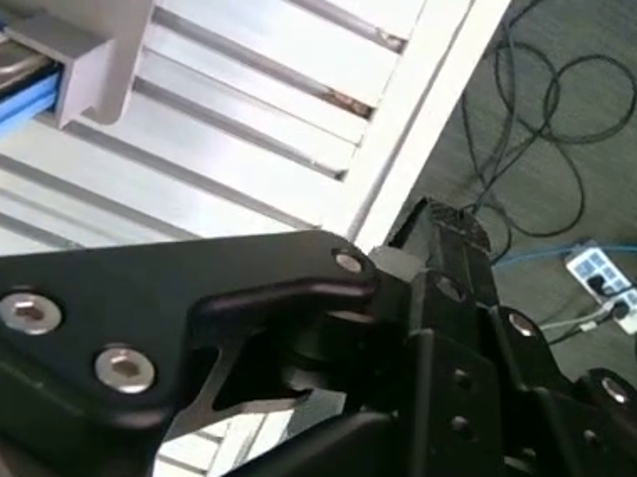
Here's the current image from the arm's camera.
pixel 471,199 camera distance: 127.6 cm
pixel 379,212 z-depth: 39.0 cm
pixel 555,456 distance to camera: 8.9 cm
depth at pixel 370,73: 35.5 cm
range to pixel 451,51: 34.0 cm
distance camera to pixel 508,427: 10.6 cm
